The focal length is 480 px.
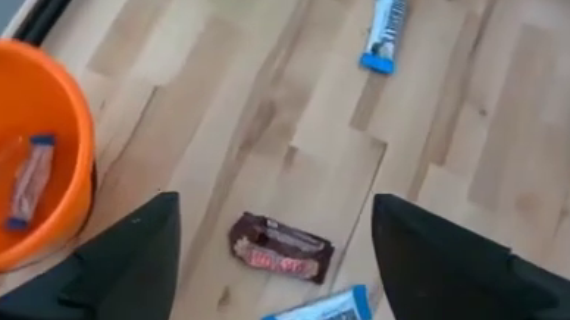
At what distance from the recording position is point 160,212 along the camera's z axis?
3.62 inches

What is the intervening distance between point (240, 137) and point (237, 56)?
0.086 m

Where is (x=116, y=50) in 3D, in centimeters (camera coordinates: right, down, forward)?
(-17.2, -11.2, 46.4)

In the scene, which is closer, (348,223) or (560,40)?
(348,223)

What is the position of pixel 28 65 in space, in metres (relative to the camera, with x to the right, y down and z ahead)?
(-0.186, -0.069, 0.324)

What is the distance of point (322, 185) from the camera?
461 millimetres

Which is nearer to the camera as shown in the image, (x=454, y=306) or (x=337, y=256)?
(x=454, y=306)

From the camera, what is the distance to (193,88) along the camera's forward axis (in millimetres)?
466

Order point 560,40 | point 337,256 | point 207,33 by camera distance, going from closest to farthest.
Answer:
1. point 337,256
2. point 207,33
3. point 560,40

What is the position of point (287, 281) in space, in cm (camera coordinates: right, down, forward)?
(0.0, 10.8, 43.5)

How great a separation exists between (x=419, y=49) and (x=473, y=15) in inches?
3.07

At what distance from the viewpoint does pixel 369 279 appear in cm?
44.6

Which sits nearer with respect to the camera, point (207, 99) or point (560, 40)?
point (207, 99)

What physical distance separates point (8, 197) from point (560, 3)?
0.608 metres

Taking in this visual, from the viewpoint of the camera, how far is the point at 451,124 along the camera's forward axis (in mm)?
495

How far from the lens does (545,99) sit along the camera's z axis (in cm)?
51.6

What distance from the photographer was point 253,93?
0.474m

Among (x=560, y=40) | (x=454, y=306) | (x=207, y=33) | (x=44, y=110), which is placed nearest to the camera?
(x=454, y=306)

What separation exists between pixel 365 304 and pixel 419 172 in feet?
0.448

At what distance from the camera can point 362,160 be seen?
18.60 inches

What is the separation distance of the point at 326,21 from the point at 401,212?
43.7cm

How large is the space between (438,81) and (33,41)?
413mm

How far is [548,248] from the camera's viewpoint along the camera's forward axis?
18.79 inches
